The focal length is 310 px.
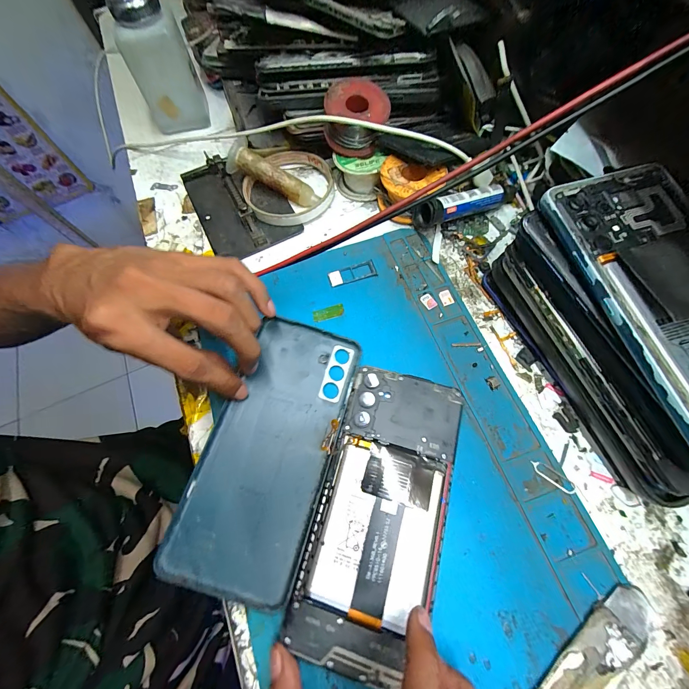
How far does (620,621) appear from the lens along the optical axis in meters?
0.16

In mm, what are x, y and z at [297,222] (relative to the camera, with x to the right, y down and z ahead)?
(-41, -107, 270)

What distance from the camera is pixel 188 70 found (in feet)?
1.04

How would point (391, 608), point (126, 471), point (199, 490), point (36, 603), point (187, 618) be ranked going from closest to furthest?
1. point (391, 608)
2. point (199, 490)
3. point (36, 603)
4. point (187, 618)
5. point (126, 471)

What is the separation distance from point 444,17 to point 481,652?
1.309 ft

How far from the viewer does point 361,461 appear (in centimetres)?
18.9

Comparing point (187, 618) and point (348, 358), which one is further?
point (187, 618)

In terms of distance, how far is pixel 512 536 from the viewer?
177 millimetres

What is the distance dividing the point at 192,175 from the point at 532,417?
0.36 metres

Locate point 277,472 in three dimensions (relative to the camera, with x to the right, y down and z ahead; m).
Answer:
(-0.042, 0.080, 0.192)

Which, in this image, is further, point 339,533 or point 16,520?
point 16,520

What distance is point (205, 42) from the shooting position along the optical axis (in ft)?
1.18

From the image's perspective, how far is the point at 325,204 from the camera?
268 millimetres

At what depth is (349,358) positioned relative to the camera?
221 mm

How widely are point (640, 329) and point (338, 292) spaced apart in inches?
7.04

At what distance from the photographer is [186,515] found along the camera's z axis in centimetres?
17.7

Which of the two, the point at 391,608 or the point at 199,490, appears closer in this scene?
the point at 391,608

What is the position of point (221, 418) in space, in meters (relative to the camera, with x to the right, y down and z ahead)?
(-0.078, 0.047, 0.196)

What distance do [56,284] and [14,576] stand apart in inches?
7.97

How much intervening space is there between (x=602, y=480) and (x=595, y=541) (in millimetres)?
35

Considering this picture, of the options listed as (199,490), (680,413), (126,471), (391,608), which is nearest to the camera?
(680,413)

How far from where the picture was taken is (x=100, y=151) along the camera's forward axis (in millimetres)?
1245

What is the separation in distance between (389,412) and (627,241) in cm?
15.8
